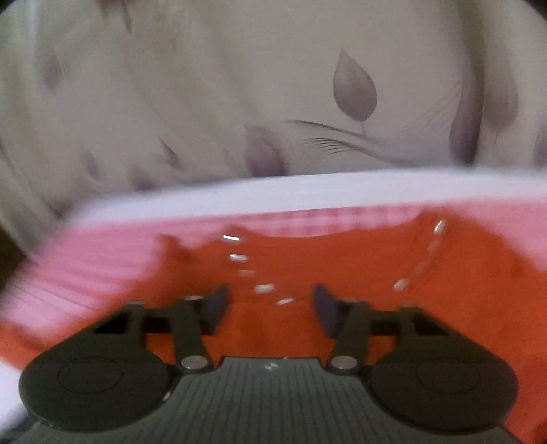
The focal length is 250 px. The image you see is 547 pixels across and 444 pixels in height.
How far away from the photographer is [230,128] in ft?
1.077

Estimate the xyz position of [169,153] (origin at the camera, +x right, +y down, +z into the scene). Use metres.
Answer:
(-0.165, -0.122, 0.375)

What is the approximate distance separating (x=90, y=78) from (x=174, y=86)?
0.185 metres

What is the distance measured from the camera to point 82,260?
374 millimetres

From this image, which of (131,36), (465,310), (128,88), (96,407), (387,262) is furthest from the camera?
(128,88)

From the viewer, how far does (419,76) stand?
224 mm

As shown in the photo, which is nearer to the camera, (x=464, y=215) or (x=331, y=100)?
(x=464, y=215)

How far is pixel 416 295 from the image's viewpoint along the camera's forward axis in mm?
173

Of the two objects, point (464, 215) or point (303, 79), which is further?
point (303, 79)

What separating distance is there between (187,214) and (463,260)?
365 mm

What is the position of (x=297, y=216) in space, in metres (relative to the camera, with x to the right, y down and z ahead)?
(0.031, -0.016, 0.306)

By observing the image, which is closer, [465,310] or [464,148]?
[465,310]

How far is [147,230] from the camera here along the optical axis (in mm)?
380

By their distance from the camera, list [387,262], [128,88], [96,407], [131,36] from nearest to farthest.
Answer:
[96,407] < [387,262] < [131,36] < [128,88]

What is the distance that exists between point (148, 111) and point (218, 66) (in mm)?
138

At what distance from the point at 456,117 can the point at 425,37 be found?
0.358ft

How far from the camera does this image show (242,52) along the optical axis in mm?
253

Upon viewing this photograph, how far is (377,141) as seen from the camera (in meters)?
0.299

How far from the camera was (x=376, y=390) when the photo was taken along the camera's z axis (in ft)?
0.146

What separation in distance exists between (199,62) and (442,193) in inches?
13.73

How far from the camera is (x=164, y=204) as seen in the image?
43.3 cm

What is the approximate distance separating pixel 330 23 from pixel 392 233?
0.798ft

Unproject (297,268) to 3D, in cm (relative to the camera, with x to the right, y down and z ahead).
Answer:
(2.5, 3.6, 23.4)
